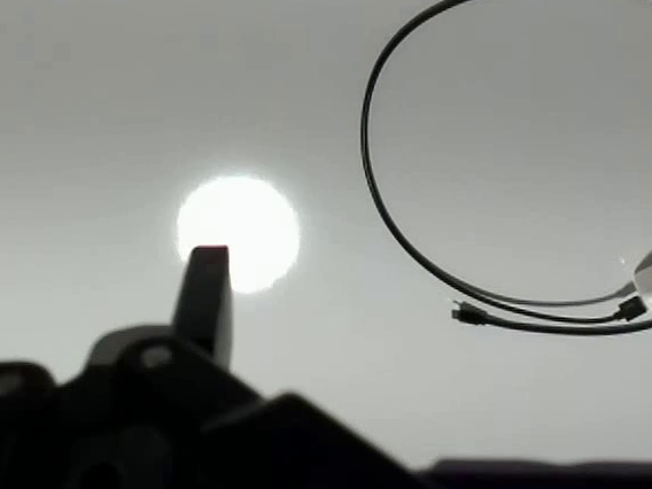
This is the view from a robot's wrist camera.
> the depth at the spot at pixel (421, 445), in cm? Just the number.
66.6
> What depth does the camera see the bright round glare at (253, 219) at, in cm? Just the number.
56.5
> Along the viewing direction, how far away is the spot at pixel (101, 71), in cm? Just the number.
51.3
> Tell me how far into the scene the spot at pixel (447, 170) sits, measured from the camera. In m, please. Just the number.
0.541
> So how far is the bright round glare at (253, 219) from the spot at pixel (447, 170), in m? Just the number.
0.133
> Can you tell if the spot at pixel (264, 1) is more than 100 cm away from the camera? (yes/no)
no
